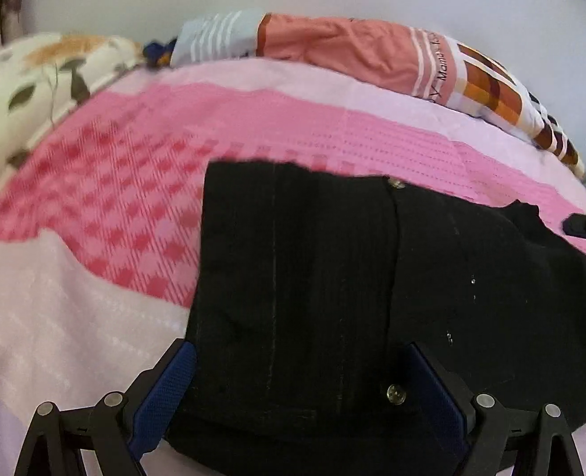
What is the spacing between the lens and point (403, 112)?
34.9cm

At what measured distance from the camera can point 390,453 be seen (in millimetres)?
83

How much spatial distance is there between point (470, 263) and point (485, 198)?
6.77 inches

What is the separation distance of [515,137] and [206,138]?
62.0 cm

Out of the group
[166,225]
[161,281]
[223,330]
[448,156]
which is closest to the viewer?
[223,330]

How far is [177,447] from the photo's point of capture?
0.269 feet

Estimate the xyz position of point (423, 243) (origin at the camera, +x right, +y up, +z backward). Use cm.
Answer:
(6.7, -0.1, -12.9)

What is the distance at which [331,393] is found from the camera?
94mm

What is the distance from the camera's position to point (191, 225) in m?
0.18

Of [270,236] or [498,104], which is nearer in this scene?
[270,236]

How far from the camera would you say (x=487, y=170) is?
0.954ft

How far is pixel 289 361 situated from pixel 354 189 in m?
0.09

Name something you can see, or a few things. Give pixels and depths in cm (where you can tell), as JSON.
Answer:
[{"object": "pants", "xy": [522, 207], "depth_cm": 20.4}, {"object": "pink bed sheet", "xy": [97, 231], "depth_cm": 16.5}, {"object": "floral pillow", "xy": [8, 97]}]

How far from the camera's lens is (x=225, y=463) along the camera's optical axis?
0.08 meters

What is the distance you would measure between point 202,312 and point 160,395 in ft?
0.14

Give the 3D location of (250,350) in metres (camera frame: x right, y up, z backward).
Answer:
(-0.017, -0.044, -0.101)

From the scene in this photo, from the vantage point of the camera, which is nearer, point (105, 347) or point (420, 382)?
point (420, 382)

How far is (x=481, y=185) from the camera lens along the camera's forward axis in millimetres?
262
